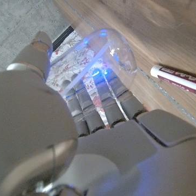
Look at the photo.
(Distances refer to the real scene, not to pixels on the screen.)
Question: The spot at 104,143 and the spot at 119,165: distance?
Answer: about 13 millimeters

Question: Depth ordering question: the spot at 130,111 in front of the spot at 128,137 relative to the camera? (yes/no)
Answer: no

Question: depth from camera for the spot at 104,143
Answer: about 69 millimeters

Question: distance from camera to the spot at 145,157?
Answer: about 61 millimeters

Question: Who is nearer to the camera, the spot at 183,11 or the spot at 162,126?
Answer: the spot at 162,126

